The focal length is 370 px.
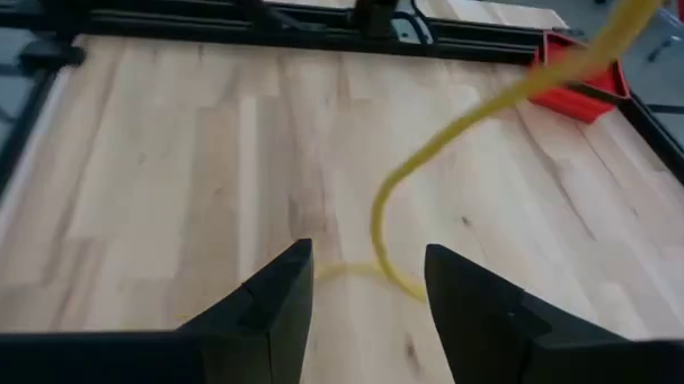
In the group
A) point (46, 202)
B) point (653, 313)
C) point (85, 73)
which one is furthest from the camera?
point (85, 73)

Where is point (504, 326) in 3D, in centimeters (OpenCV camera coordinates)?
(2.9, 2.4, 6.6)

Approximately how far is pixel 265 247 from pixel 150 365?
0.278 metres

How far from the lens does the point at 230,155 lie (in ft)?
1.167

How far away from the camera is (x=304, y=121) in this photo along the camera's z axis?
0.402m

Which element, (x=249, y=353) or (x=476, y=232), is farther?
(x=476, y=232)

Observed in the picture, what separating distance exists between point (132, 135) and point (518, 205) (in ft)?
1.306

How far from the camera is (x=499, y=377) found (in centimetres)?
6.7

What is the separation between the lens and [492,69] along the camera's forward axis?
0.537 m

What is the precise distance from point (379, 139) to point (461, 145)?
0.099 metres

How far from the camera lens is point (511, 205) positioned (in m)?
0.386

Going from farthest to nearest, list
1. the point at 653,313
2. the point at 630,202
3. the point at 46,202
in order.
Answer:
the point at 630,202
the point at 653,313
the point at 46,202

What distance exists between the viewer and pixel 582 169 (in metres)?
0.442

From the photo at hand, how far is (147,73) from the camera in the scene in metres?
0.401

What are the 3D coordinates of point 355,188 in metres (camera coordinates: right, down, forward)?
(0.013, -0.003, 0.361)

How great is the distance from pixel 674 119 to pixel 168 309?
267.4 centimetres

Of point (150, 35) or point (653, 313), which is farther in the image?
point (150, 35)

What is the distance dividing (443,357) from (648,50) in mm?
3140

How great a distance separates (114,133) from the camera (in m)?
0.346

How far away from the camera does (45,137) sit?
330mm

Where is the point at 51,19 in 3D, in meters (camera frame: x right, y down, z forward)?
(-0.321, -0.190, 0.397)

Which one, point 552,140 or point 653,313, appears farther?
point 552,140

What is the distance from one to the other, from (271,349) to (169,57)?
0.448 m
